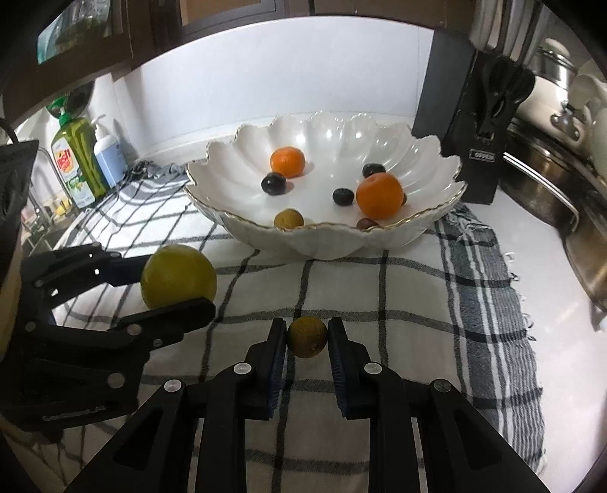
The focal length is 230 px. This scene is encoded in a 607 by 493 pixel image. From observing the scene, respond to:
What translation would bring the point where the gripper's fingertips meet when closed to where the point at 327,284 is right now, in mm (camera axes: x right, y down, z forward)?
(15, -18, 52)

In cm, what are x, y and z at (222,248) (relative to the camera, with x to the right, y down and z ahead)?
(-8.3, -1.3, 22.0)

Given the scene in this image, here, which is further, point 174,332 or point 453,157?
point 453,157

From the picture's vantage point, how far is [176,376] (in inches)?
5.29

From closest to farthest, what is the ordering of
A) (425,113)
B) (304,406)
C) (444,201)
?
(304,406) → (444,201) → (425,113)

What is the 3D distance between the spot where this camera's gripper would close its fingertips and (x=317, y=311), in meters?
0.037

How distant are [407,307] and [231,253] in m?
0.160

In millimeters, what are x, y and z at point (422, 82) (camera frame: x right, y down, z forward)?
(200, -311, 280)

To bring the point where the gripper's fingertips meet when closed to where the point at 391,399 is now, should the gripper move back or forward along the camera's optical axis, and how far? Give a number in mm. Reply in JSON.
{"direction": "back", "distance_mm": 68}

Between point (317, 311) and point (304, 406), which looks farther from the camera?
point (317, 311)

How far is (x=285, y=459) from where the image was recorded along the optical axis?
9.8cm

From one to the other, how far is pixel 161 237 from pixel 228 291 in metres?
0.139

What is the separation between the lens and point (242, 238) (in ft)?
0.554

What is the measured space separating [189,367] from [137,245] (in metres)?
0.191

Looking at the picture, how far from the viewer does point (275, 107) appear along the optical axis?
34.3 centimetres

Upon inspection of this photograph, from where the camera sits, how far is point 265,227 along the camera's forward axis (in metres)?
0.139

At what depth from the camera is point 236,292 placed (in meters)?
0.182

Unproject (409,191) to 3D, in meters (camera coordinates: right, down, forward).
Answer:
(0.111, -0.075, 0.229)

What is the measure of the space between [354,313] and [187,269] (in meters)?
0.114

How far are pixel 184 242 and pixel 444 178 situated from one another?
0.280 m

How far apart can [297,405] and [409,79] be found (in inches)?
18.32

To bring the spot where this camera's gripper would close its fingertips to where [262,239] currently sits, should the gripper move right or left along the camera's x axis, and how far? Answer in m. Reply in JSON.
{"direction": "left", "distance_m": 0.031}

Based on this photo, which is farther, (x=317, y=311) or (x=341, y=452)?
(x=317, y=311)

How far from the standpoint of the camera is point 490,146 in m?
0.193

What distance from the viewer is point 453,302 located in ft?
0.518

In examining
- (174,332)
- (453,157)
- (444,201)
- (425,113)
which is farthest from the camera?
(425,113)

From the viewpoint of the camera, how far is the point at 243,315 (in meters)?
0.167
